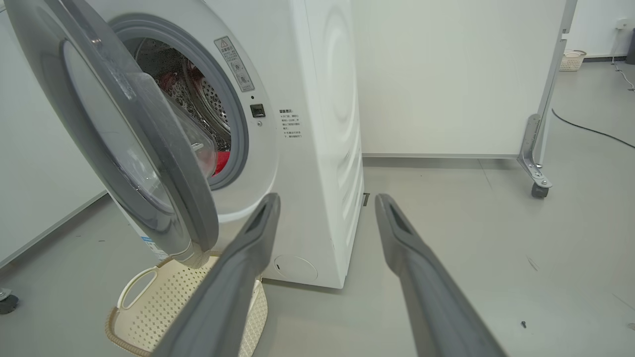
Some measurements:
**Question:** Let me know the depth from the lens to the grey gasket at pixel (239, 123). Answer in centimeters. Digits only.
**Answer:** 39.1

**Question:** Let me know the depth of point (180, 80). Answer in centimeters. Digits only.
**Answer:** 61.5

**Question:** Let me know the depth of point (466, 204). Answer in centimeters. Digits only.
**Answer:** 74.1

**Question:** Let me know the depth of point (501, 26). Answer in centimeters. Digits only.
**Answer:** 63.2

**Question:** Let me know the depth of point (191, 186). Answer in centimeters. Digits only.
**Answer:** 25.6

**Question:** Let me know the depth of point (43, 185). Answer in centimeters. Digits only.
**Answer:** 90.6

